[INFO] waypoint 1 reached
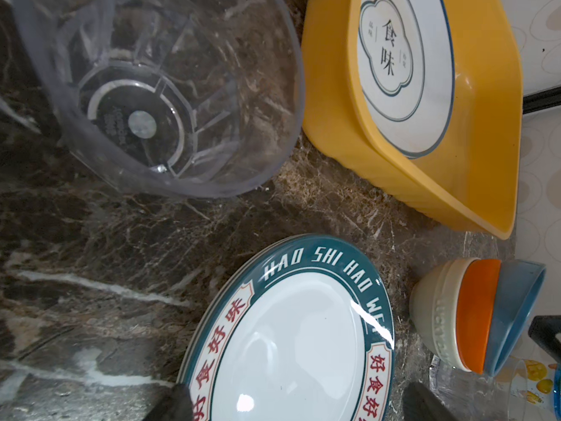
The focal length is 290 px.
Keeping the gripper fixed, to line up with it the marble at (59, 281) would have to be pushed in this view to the right.
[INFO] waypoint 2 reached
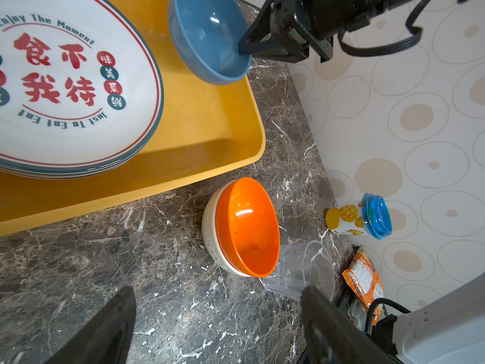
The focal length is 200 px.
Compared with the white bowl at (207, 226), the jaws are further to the right in the image.
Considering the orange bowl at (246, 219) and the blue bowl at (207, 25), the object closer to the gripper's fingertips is the orange bowl.
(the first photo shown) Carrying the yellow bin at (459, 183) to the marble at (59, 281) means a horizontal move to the left in the frame.
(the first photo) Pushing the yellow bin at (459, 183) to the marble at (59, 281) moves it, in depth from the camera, closer
